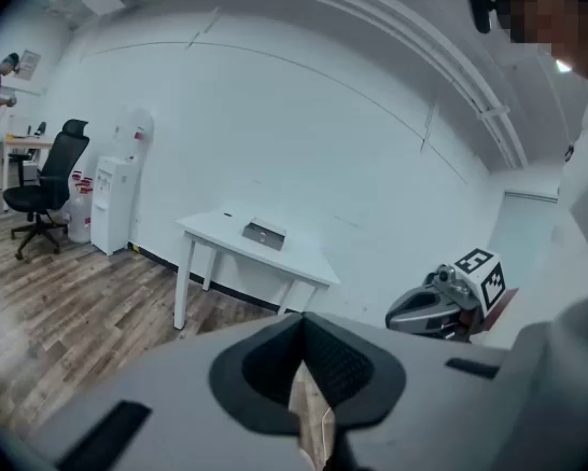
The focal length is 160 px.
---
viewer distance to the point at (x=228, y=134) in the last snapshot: 101 centimeters
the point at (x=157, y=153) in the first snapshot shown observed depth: 97 centimeters
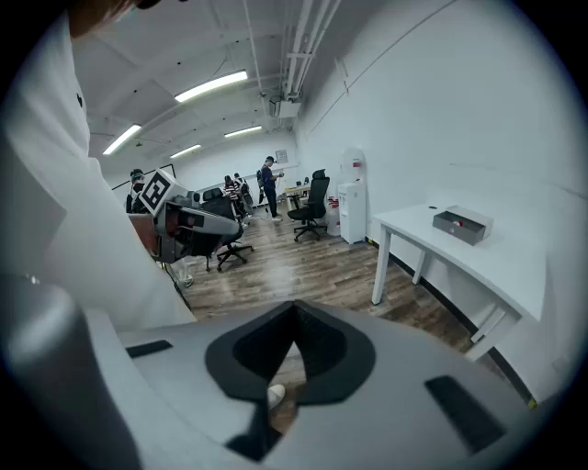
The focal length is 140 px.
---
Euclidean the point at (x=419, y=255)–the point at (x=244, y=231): 285 centimeters
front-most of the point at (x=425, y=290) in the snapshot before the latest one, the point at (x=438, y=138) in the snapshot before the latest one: The point at (x=425, y=290) in the snapshot before the latest one
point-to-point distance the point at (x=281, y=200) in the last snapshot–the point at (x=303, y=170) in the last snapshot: 115 centimeters
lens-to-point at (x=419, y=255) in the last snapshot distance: 92 centimeters
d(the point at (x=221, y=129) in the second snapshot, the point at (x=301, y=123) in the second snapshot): 220 centimeters
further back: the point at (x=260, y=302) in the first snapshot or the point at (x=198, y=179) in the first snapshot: The point at (x=260, y=302) in the first snapshot
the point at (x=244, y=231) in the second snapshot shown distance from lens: 284 centimeters
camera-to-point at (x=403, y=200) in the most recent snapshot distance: 102 centimeters
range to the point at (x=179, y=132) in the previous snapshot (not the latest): 96 centimeters
